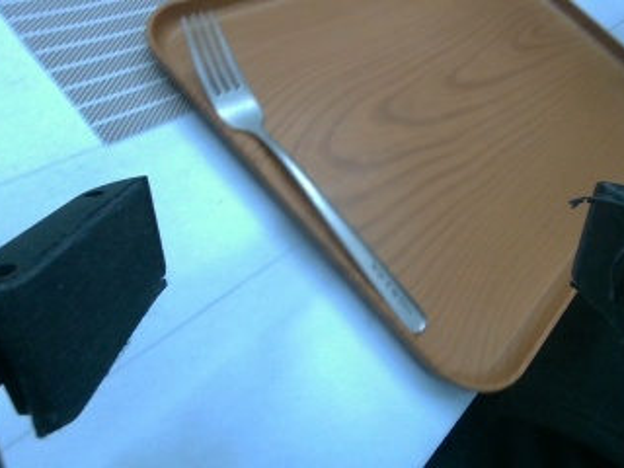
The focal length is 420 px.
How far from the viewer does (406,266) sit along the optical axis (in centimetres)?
21.0

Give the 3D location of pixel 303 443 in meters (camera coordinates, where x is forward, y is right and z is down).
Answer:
(0.164, -0.003, 0.081)

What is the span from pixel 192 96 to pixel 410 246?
5.34 inches

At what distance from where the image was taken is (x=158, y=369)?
16.3 cm

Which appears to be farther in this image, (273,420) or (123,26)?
(123,26)

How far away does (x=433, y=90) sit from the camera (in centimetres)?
27.9

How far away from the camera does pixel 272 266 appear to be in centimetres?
19.6

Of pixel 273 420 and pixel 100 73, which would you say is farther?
pixel 100 73

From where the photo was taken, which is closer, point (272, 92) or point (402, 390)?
point (402, 390)

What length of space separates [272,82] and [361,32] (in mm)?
88

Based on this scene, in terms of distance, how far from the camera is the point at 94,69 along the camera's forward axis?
8.71 inches

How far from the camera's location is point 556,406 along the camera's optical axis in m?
0.198

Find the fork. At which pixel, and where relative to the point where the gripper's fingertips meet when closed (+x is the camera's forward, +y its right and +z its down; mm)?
(316, 195), offset (104, -9, -14)

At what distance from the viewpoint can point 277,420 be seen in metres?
0.165

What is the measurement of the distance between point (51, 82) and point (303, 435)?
0.200 meters

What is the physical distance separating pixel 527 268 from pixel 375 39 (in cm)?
18.0

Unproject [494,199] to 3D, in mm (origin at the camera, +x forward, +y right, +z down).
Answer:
(247, 110, -21)

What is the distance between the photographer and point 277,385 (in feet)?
0.563
